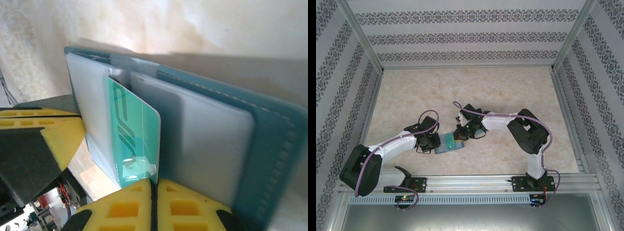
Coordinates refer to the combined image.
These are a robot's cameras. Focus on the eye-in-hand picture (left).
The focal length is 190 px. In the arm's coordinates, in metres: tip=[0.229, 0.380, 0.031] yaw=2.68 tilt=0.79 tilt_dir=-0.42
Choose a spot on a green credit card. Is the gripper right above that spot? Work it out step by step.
Green credit card: at (134, 134)
Where the gripper would land: (166, 180)
Offset right in the image ≈ -0.018 m
Offset up in the image ≈ 0.021 m
Image right, in the arm's axes = (cos(yaw), sin(yaw)) = (cos(2.68), sin(2.68)) = (-0.895, 0.445)
Image up, in the arm's axes = (-sin(yaw), cos(yaw)) = (-0.445, -0.895)
Move = offset right × image right + offset up × image up = -0.018 × (-0.895, 0.445) + 0.021 × (-0.445, -0.895) = (0.007, -0.027) m
Goal = tip + move = (0.229, 0.380) + (0.007, -0.027) = (0.236, 0.353) m
Distance to move = √(0.007² + (-0.027)²) = 0.028 m
Lined up (within 0.02 m)? 0.028 ≥ 0.02, so no
